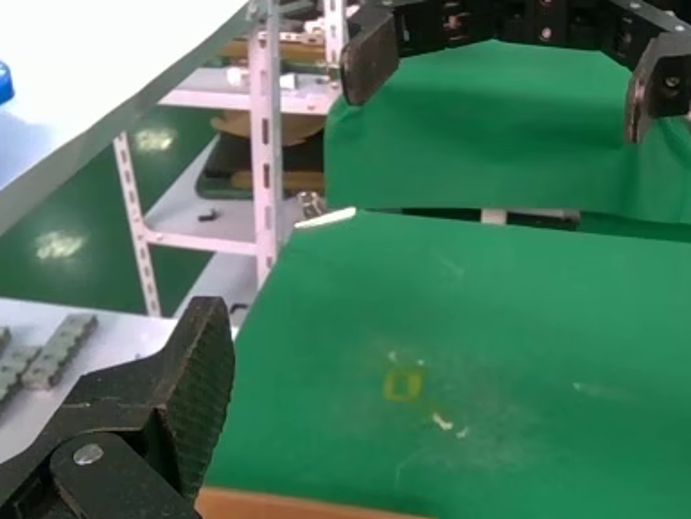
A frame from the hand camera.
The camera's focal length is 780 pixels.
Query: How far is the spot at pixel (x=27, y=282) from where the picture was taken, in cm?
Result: 230.7 cm
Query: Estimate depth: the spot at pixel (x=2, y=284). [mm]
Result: 2310 mm
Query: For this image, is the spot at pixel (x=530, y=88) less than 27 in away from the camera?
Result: no
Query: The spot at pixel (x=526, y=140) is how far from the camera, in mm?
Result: 1365 mm
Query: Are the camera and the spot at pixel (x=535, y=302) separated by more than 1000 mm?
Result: no
